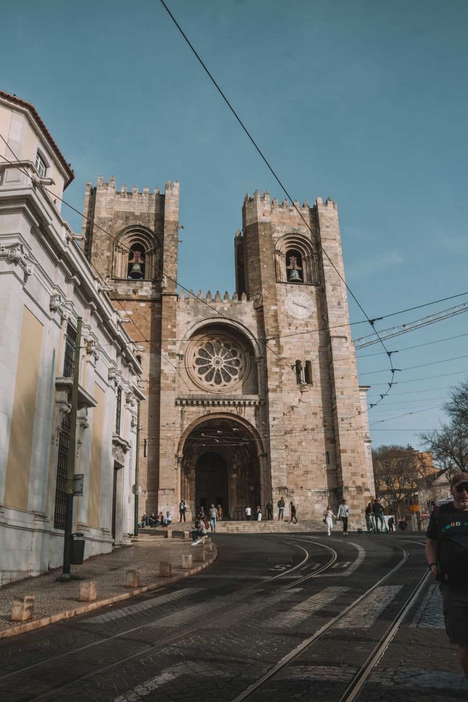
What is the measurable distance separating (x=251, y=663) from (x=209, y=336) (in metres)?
33.2

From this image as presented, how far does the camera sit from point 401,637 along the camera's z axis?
595cm

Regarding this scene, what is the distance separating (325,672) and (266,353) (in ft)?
104

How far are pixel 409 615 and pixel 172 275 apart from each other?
31.0 m

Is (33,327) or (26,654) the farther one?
(33,327)

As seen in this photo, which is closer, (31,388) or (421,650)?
(421,650)

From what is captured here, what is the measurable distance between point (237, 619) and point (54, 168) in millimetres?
17812

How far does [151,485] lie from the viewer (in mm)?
32656

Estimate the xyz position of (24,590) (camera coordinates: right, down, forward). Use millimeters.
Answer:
(-3724, 4257, 10641)

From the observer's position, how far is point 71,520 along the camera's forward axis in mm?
12430

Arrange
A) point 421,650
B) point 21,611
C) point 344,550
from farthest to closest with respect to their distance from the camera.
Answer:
1. point 344,550
2. point 21,611
3. point 421,650

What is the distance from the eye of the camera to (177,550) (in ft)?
61.9

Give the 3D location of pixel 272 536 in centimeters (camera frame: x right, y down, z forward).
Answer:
(160, 775, 2506)

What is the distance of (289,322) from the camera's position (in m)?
37.6

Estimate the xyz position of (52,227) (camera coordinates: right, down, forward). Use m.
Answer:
(-4.33, -2.96, 14.29)

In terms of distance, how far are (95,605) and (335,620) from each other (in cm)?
382

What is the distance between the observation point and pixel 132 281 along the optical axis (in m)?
37.0

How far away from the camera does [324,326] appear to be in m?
37.8

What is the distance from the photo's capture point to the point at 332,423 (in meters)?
35.7

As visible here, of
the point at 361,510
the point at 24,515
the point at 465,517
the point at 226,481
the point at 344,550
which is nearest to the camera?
the point at 465,517

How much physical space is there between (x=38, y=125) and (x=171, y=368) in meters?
17.6

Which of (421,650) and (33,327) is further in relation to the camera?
(33,327)

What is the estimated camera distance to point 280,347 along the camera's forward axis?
3647cm
